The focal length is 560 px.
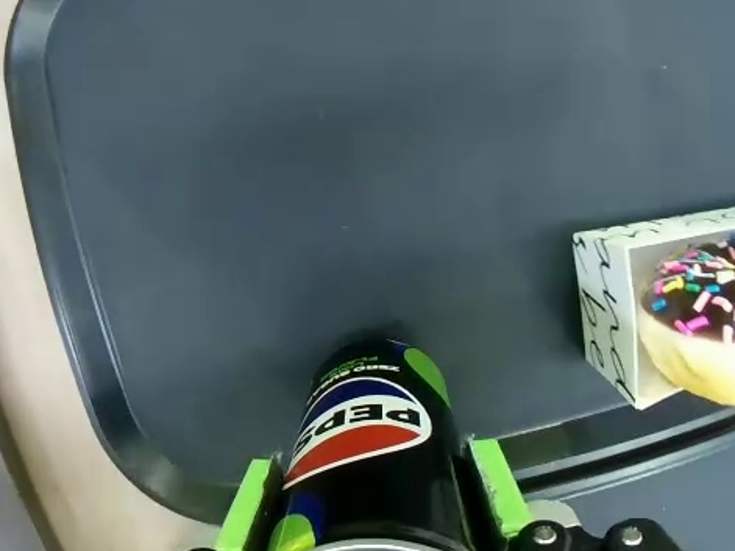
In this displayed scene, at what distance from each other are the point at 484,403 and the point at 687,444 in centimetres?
9.8

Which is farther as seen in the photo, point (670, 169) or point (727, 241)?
point (670, 169)

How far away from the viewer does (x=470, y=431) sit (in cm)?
22.1

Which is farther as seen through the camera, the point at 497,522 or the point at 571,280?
the point at 571,280

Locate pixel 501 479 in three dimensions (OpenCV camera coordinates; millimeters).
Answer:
(30, 45, 116)

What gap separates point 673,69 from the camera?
7.64 inches

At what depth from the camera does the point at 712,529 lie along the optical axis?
0.224 meters

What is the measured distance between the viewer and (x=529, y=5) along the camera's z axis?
0.194m

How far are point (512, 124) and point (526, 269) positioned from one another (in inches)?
2.18

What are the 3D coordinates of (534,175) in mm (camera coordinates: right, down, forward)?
(63, -38, 204)

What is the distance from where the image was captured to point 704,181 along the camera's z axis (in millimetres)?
200

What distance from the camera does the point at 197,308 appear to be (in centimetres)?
21.8

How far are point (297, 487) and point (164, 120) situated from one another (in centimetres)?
15.5

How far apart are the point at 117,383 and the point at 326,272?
10.4 cm

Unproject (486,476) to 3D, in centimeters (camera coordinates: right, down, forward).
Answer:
(2.7, 4.5, 11.8)

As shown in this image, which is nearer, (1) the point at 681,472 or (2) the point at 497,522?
(2) the point at 497,522

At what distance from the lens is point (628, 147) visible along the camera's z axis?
200mm

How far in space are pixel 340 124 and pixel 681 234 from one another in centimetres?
12.6

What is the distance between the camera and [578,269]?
0.202 meters

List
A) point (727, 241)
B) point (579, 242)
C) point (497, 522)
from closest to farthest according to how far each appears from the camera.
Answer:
point (497, 522) < point (727, 241) < point (579, 242)

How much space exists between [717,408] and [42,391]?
30.9 cm

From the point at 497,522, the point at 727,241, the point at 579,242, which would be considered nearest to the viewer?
the point at 497,522

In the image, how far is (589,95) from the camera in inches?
7.80
